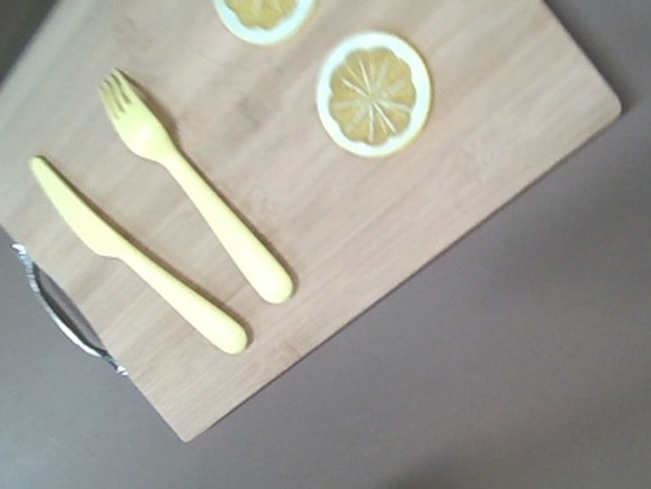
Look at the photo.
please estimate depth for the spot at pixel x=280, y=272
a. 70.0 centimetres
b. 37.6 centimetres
b
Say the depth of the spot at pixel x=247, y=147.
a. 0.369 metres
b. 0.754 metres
a
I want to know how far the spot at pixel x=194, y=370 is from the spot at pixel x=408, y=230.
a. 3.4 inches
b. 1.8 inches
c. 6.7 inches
c
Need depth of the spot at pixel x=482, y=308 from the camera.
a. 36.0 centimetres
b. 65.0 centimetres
a
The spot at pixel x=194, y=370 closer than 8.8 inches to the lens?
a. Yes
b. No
b
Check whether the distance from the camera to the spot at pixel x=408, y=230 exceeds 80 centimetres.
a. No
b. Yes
a
